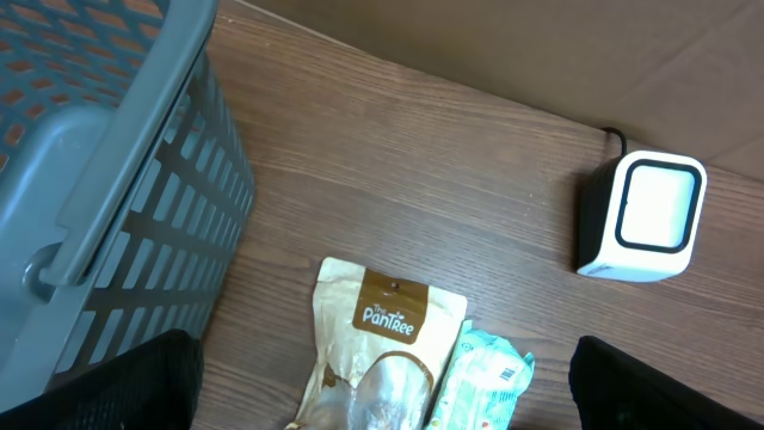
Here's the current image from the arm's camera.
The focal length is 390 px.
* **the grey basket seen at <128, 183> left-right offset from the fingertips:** Left 3.9 inches
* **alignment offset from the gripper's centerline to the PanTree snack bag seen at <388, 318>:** Right 0.2 inches, then down 7.0 inches
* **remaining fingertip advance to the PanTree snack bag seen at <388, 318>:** 8.5 inches
